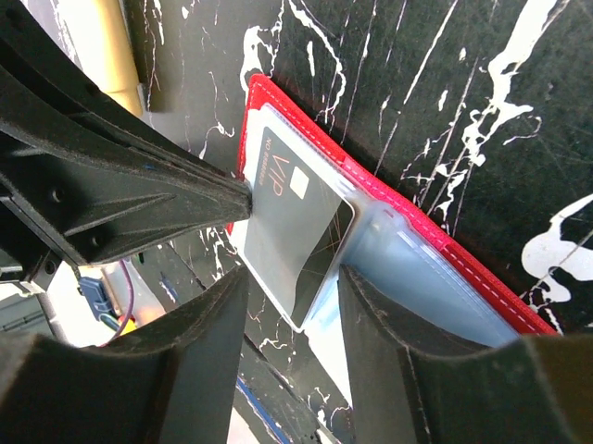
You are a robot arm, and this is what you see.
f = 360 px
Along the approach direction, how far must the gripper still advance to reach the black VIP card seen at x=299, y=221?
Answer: 0.015 metres.
